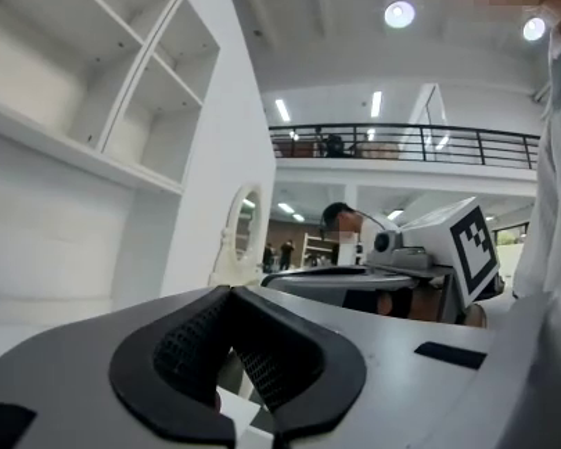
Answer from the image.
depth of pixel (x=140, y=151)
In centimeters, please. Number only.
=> 63.8
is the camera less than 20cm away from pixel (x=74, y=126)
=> No.
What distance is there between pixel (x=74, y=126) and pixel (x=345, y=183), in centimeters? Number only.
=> 433.9
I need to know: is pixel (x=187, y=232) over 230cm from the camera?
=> No.
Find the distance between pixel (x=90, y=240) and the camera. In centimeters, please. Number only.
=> 51.3
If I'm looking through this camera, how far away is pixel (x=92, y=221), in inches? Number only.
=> 20.0
